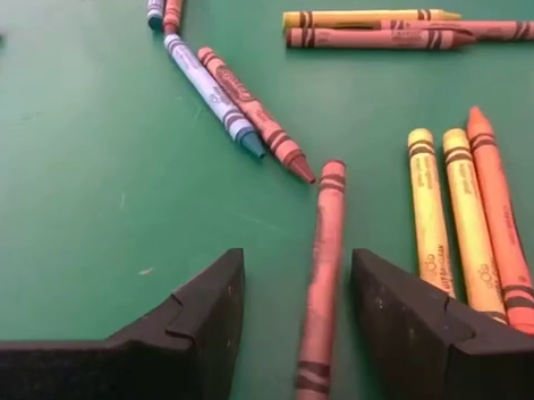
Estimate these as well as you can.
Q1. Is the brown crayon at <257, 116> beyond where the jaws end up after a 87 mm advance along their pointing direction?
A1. no

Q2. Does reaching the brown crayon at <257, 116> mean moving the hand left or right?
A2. left

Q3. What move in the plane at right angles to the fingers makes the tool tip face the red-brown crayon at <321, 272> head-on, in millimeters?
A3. right: 6, then down: 1

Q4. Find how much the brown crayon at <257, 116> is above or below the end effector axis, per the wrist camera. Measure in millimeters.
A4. up: 38

